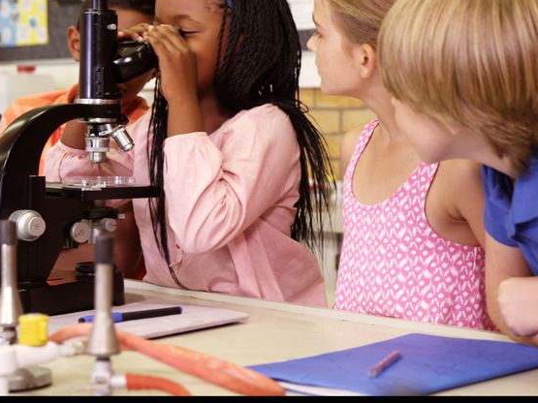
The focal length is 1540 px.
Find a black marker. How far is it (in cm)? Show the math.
Location: (139, 314)
Endpoints: (79, 321), (182, 309)
Apparent span = √((182 - 79)² + (321 - 309)²) = 104 px
Physical span ≈ 11.2 cm
Depth = focal length × physical span / apparent span = 1540 × 11.2 / 104 = 165.8 cm
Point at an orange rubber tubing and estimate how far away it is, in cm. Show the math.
Location: (187, 362)
Endpoints: (60, 328), (284, 391)
Apparent span = √((284 - 60)² + (391 - 328)²) = 233 px
Physical span ≈ 20.3 cm
Depth = focal length × physical span / apparent span = 1540 × 20.3 / 233 = 134.2 cm
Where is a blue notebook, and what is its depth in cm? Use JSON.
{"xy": [411, 365], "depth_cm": 142.1}
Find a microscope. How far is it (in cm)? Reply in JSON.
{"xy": [65, 198], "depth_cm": 174.2}
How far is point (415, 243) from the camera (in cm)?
188.7
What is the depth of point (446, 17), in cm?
148.4
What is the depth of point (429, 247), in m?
1.878
